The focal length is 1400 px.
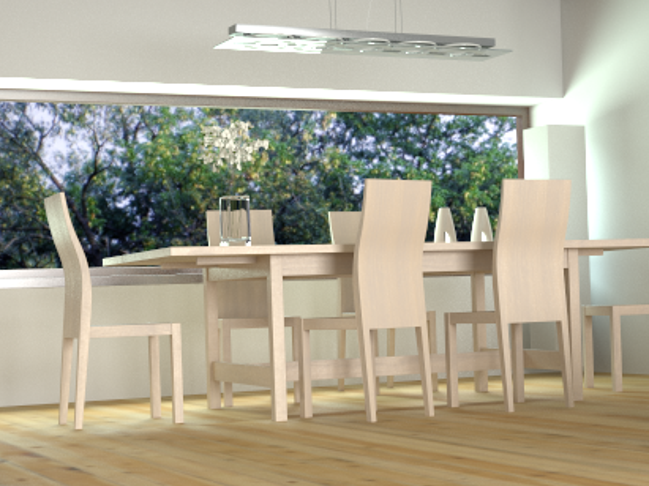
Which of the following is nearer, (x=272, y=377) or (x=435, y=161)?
(x=272, y=377)

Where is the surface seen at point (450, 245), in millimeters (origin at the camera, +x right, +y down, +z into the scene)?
(563, 12, 6241)

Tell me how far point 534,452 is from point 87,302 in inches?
90.3

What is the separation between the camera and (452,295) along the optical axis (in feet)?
28.8

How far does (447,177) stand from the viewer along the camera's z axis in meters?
9.30

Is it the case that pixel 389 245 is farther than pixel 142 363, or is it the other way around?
pixel 142 363

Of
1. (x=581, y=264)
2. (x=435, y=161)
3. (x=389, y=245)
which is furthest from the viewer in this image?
(x=435, y=161)

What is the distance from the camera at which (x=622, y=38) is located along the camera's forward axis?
28.3ft

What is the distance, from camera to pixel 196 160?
8.55 metres

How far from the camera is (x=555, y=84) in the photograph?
30.1 feet

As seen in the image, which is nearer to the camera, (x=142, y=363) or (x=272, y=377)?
(x=272, y=377)

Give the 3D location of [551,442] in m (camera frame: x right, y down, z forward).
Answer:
(0.78, 0.69, 4.79)

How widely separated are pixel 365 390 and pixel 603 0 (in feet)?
13.0

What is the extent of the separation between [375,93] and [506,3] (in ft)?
3.60

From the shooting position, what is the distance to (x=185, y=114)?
28.0 feet

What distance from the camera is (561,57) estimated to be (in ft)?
30.2

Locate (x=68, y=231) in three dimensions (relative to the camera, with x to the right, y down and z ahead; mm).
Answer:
(-1092, -49, 5983)

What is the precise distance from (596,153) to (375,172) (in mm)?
1408

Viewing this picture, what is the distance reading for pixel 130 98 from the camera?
27.4ft

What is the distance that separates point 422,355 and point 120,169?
9.73ft

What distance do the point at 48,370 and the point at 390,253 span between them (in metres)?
2.54

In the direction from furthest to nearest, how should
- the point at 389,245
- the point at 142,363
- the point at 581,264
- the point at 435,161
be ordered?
the point at 435,161 > the point at 581,264 > the point at 142,363 > the point at 389,245

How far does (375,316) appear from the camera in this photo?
19.4 ft
